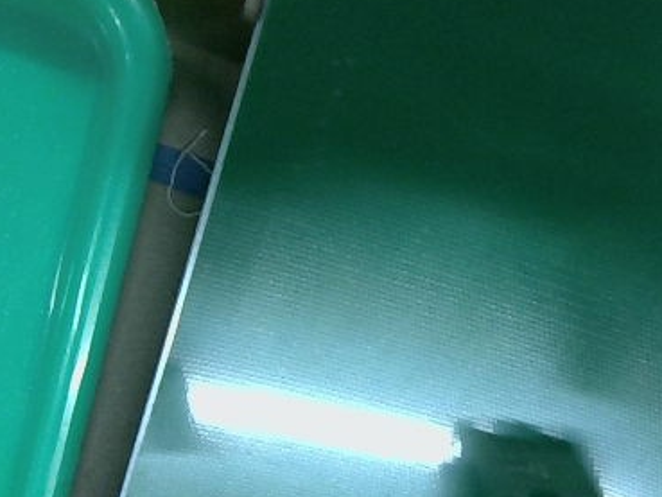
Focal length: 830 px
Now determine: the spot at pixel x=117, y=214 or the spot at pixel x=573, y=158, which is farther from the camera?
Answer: The spot at pixel x=117, y=214
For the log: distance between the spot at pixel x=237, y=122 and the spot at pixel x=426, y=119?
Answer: 35 millimetres
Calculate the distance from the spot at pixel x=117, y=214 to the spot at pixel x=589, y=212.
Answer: 112 millimetres
